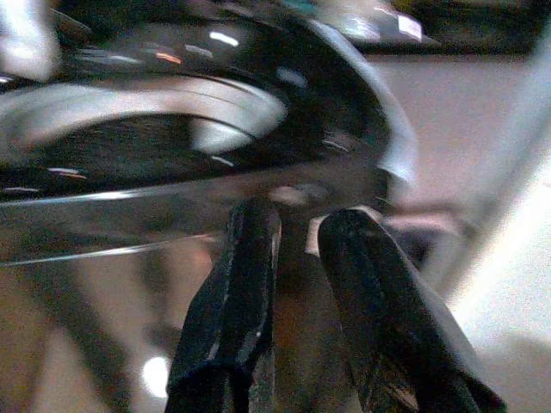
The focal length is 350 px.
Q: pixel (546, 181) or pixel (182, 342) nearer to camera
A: pixel (182, 342)
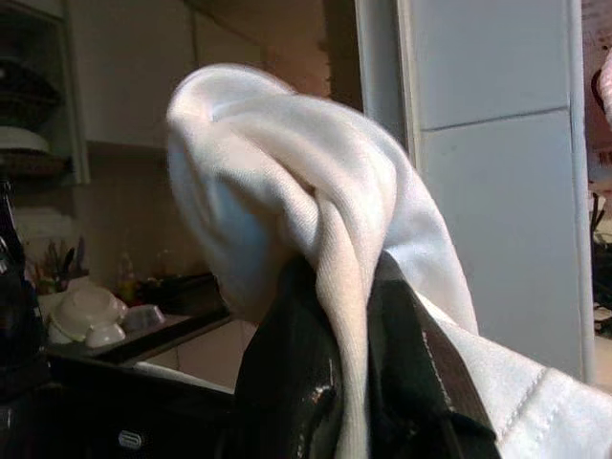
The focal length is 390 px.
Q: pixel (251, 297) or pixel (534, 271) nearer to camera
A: pixel (251, 297)
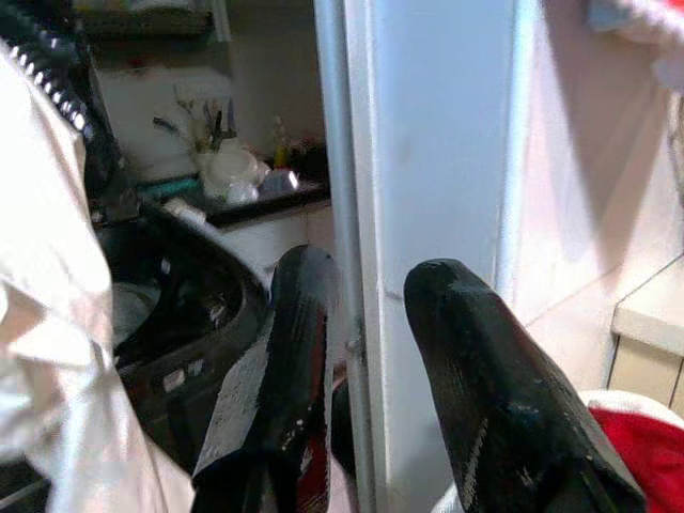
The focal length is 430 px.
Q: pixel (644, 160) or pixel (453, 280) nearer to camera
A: pixel (453, 280)
